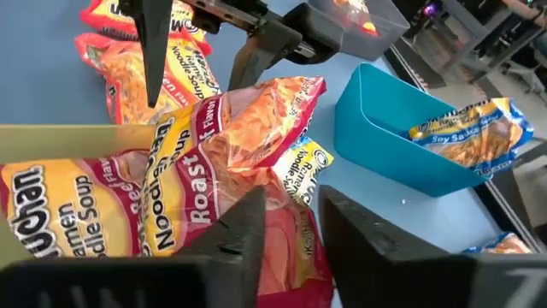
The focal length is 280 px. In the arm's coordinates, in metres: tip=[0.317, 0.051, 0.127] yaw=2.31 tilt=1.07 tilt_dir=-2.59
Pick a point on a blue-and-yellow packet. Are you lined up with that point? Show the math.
Blue-and-yellow packet: pixel (470, 137)
Spot straight below the gripper: (228, 286)
Offset right in the image ≈ 0.265 m
Offset up in the image ≈ 0.173 m
Image right, in the arm's axes = (cos(yaw), sin(yaw)) = (cos(2.31), sin(2.31)) = (-0.674, 0.739)
Image up, in the arm's axes = (-sin(yaw), cos(yaw)) = (-0.739, -0.674)
Move = offset right × image right + offset up × image up = 0.265 × (-0.674, 0.739) + 0.173 × (-0.739, -0.674) = (-0.306, 0.079) m
New position = tip + move = (0.317, 0.051) + (-0.306, 0.079) = (0.011, 0.130) m
Distance to move = √((-0.306)² + 0.079²) = 0.316 m
Lined up (within 0.02 m)? 0.316 ≥ 0.02, so no
